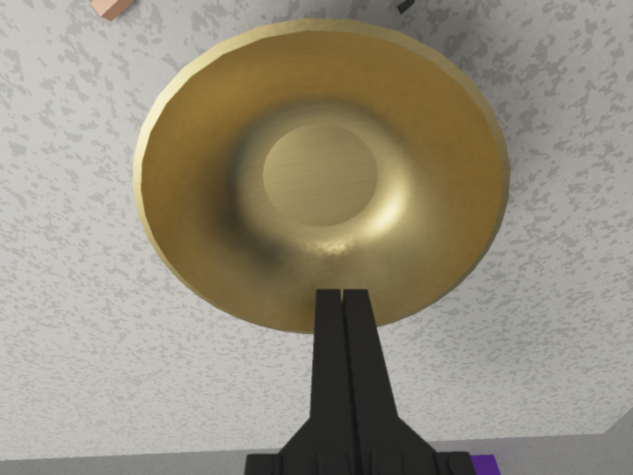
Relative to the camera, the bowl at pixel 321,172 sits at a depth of 6.9in.
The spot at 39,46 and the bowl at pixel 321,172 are 5.6in apart.
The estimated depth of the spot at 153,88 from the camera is 5.9in.
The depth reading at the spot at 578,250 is 8.4in.
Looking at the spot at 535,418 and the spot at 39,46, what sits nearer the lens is the spot at 39,46.
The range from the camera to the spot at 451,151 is 5.5in.
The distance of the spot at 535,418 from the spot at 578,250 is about 11.8in.
